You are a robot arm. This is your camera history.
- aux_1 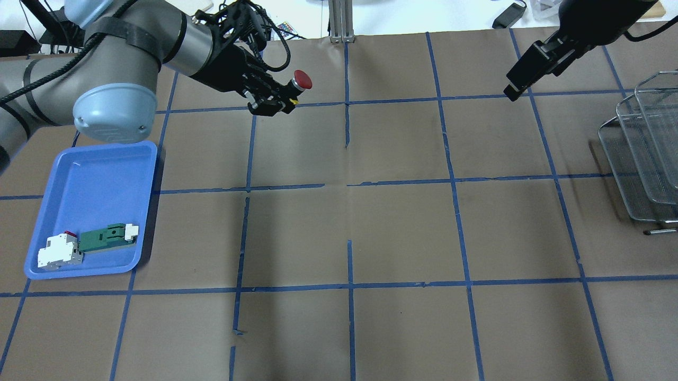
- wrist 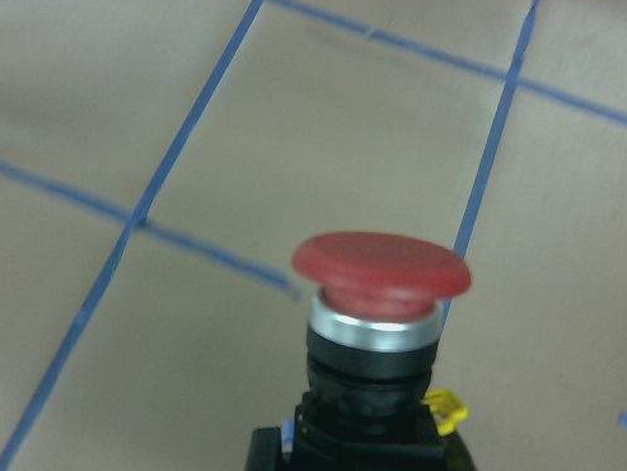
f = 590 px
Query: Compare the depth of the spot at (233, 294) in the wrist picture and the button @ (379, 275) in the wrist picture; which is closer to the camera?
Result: the button @ (379, 275) in the wrist picture
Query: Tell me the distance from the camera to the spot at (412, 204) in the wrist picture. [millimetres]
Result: 471 mm
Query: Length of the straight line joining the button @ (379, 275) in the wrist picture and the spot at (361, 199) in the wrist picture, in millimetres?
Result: 350 mm
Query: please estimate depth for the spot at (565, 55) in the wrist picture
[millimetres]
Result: 544 mm
